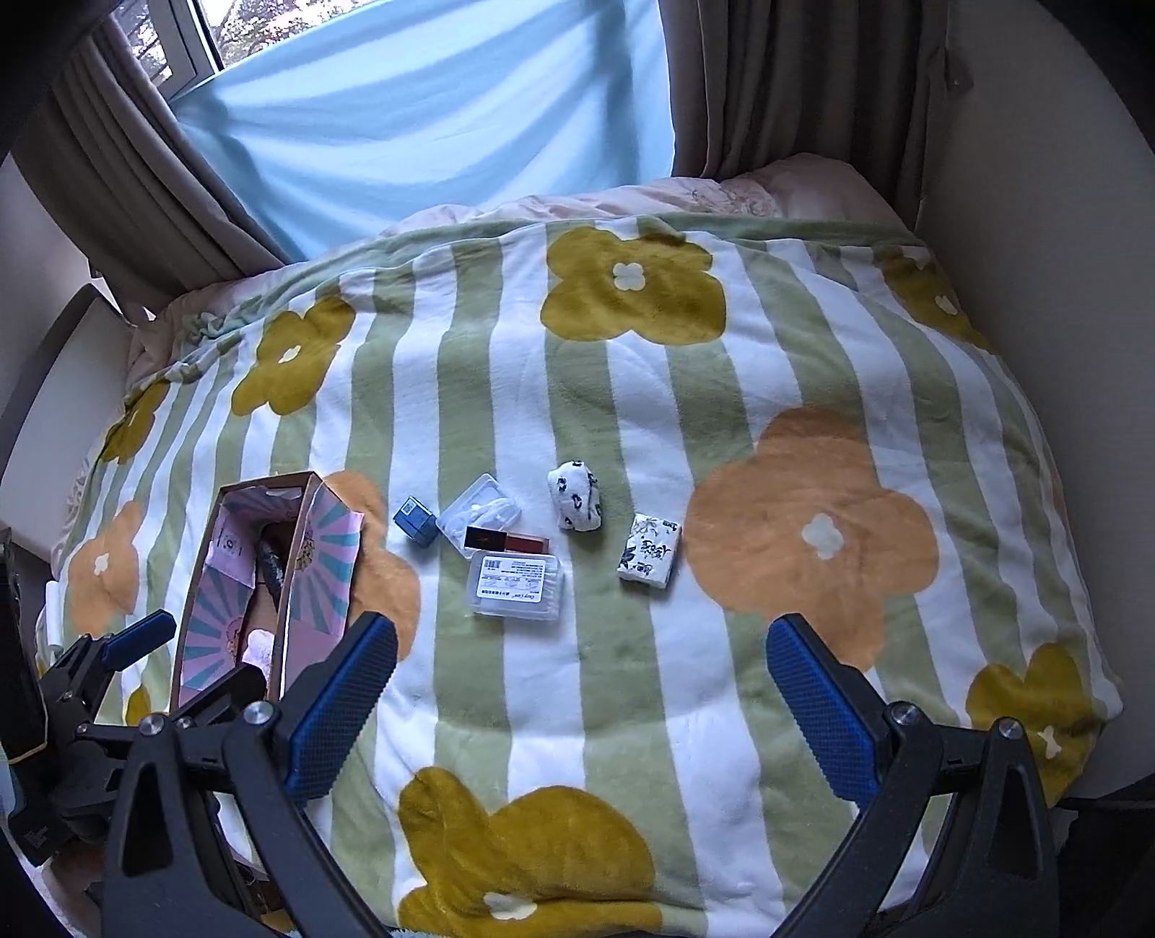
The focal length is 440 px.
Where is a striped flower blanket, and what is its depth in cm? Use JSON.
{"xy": [650, 376], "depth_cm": 47.2}
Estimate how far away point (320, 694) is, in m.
0.075
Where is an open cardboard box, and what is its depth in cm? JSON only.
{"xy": [292, 571], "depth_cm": 35.2}
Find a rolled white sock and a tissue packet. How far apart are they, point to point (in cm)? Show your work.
Rolled white sock: at (575, 498), depth ≈ 42.2 cm
Tissue packet: at (650, 553), depth ≈ 40.8 cm
Gap in the image plane ≈ 8.6 cm
Depth gap = 42.2 - 40.8 = 1.4 cm
Distance = sqrt(gap in the image plane^2 + depth gap^2) = sqrt(8.6^2 + 1.4^2) = 8.7 cm
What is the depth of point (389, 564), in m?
0.453
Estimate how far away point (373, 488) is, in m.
0.497
